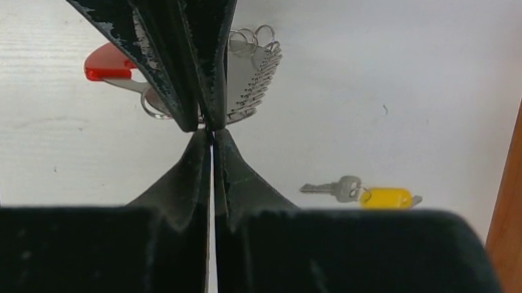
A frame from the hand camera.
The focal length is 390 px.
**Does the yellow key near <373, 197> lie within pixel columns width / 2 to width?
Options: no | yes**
yes

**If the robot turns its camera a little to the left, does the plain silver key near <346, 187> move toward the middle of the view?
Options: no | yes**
no

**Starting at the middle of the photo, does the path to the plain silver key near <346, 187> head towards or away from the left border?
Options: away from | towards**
away from

